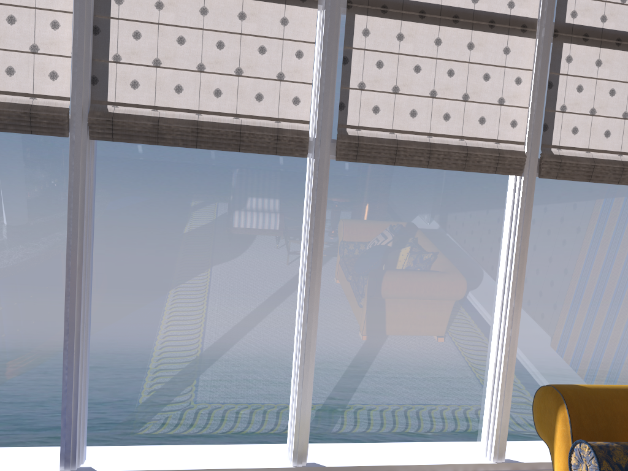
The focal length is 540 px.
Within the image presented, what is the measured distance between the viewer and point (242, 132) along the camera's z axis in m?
3.45

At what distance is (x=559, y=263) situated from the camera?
26.6 metres

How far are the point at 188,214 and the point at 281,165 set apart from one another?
5.23 m

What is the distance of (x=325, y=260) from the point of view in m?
25.9

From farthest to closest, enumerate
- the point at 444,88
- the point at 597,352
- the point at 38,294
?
the point at 597,352, the point at 38,294, the point at 444,88

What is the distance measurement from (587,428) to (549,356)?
86.0ft

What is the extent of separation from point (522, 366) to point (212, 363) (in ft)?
48.0

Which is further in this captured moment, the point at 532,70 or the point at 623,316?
the point at 623,316

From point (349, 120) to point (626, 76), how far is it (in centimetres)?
208

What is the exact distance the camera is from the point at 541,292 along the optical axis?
87.0 ft

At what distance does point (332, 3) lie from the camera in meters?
3.48

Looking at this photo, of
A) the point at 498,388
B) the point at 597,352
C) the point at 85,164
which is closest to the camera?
the point at 85,164

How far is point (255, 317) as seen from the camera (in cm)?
2477

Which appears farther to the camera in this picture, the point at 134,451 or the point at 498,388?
the point at 134,451

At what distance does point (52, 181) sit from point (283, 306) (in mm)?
11345

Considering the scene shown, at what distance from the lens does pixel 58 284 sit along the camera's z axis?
22.2 m

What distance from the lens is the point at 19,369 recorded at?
2153 cm

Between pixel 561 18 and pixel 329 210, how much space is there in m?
22.7

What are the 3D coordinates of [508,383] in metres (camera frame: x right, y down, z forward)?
(1.34, 1.04, 3.99)

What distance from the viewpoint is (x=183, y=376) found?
77.7ft

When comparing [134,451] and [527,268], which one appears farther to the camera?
[527,268]

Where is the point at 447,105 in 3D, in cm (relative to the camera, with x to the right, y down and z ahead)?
(83, -93, 372)

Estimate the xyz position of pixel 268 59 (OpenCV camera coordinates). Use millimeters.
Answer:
(-368, -1165, 3481)
